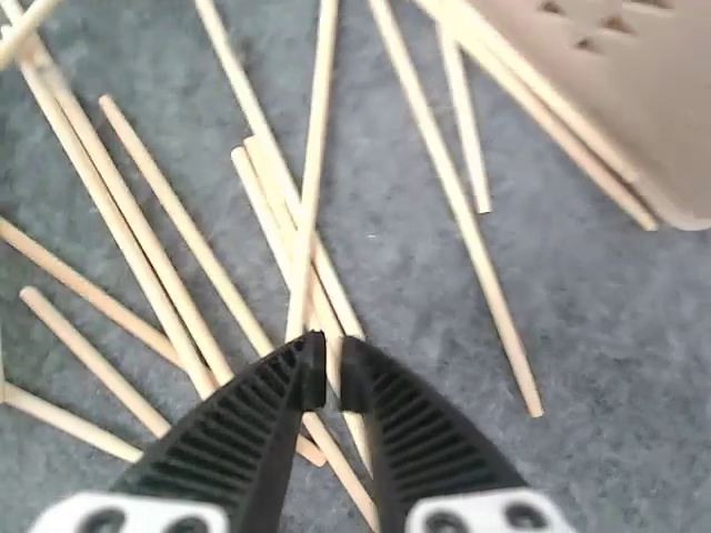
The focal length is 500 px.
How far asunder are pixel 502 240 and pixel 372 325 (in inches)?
2.30

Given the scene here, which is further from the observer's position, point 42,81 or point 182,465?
point 42,81

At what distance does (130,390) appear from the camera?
0.183m

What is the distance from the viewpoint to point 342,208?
184 millimetres

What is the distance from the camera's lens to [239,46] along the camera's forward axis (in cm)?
18.0

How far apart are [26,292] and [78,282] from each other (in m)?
0.020

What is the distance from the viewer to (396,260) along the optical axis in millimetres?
186

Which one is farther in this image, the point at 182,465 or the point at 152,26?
the point at 152,26

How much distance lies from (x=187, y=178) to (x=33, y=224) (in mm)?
56

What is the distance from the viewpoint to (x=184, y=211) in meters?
0.180

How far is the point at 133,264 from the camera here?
180mm

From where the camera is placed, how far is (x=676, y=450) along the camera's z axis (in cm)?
19.7

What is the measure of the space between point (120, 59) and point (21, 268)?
3.24 inches

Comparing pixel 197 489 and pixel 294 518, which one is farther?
pixel 294 518

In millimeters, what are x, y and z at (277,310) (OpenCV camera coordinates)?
(-33, 16, 185)

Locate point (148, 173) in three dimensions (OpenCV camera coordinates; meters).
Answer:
(-0.077, -0.033, 0.177)

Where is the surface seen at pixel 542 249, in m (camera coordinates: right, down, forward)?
(0.067, -0.007, 0.189)

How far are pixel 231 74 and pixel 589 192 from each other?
0.138 metres

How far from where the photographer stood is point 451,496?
0.079 m

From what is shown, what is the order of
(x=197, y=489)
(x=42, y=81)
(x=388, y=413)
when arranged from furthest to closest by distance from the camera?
(x=42, y=81) → (x=388, y=413) → (x=197, y=489)

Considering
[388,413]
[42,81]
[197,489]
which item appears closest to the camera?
[197,489]

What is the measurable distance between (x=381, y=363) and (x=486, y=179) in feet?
0.319

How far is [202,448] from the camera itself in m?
0.090
